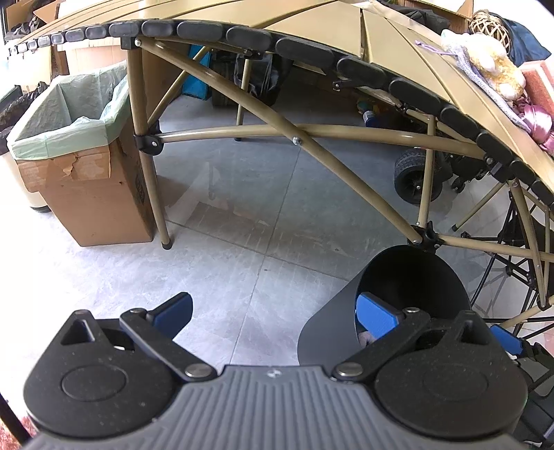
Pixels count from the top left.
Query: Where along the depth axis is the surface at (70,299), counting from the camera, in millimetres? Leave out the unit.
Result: 435
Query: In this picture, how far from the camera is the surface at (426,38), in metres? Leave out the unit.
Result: 0.383
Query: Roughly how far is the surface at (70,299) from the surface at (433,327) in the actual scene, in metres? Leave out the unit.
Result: 0.647
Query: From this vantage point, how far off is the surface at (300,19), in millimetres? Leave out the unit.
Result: 138
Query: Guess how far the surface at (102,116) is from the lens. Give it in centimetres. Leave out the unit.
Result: 27.0
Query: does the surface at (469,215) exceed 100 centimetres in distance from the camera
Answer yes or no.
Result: no
